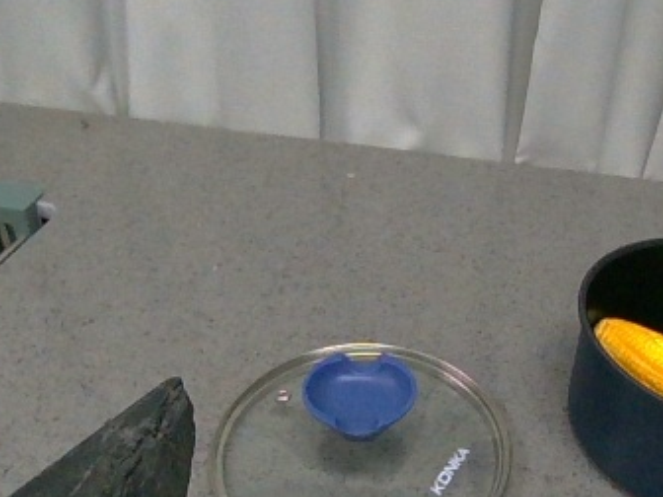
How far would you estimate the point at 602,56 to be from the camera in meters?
0.670

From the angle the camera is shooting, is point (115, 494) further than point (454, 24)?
No

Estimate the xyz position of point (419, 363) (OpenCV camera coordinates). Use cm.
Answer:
(5.8, 7.5, 50.8)

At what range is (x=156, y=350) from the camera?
0.534m

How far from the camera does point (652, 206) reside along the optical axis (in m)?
0.680

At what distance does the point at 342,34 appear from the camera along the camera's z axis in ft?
2.432

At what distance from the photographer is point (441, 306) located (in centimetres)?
56.5

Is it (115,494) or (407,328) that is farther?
(407,328)

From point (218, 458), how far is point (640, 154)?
49.4 centimetres

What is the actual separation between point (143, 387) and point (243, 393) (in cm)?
6.6

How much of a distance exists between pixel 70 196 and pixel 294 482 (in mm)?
387

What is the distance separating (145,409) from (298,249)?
53.9cm

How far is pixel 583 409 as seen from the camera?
438 millimetres

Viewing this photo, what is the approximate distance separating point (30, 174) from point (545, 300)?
47.4cm

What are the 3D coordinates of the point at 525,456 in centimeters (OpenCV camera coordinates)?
(11.2, 12.1, 44.3)

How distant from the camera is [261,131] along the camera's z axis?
2.668 ft

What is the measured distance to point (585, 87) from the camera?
69.0cm

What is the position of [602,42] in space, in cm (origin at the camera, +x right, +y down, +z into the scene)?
(23.5, -18.0, 66.2)

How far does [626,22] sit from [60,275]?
50.5cm

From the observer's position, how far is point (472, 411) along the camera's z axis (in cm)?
47.2

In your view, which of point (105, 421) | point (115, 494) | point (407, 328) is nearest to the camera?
point (115, 494)

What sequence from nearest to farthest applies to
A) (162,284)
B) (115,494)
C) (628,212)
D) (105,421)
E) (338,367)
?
(115,494), (338,367), (105,421), (162,284), (628,212)

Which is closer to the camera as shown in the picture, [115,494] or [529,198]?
[115,494]
